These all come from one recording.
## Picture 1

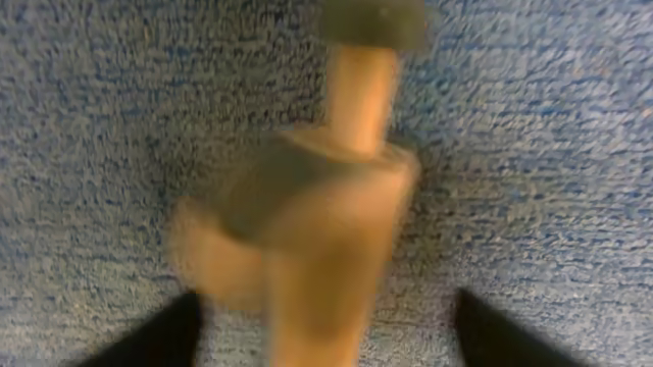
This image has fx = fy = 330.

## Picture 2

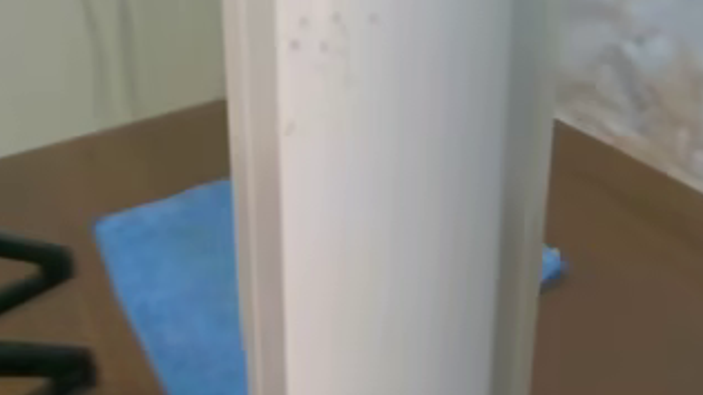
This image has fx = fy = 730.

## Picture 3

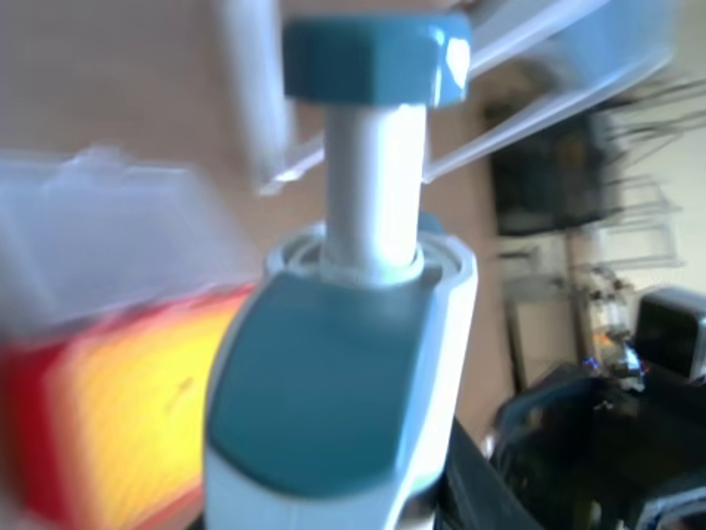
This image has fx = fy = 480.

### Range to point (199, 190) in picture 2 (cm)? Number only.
71.1

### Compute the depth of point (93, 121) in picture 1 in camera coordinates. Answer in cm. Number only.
8.9

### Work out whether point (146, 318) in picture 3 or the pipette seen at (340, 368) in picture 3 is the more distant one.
point (146, 318) in picture 3

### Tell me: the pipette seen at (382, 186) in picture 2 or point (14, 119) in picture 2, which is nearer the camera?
pipette seen at (382, 186) in picture 2

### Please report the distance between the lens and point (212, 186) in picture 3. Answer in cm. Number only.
33.4

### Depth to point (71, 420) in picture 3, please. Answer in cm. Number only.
17.7

